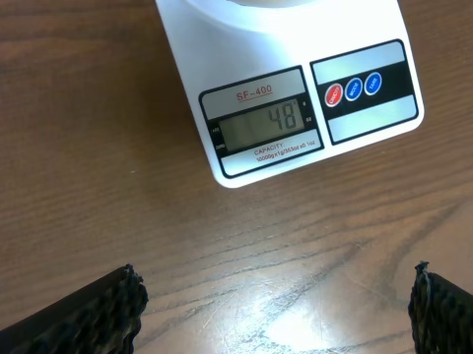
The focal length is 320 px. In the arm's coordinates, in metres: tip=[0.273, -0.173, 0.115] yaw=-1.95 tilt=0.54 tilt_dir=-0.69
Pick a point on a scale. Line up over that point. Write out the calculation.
Scale: pixel (299, 69)
Spot straight below the gripper: (246, 237)
Offset right in the picture ≈ 0.029 m
Offset up in the picture ≈ 0.108 m
Picture right, in the arm's axes = (cos(yaw), sin(yaw)) = (cos(-1.95), sin(-1.95)) = (-0.370, -0.929)
Picture up, in the arm's axes = (-sin(yaw), cos(yaw)) = (0.929, -0.370)
Move = offset right × picture right + offset up × picture up = 0.029 × (-0.370, -0.929) + 0.108 × (0.929, -0.370) = (0.090, -0.067) m
Target = tip + move = (0.273, -0.173) + (0.090, -0.067) = (0.363, -0.240) m
Length of the move = √(0.090² + (-0.067)²) = 0.112 m
Lined up to begin with (within 0.02 m)? 0.112 ≥ 0.02, so no
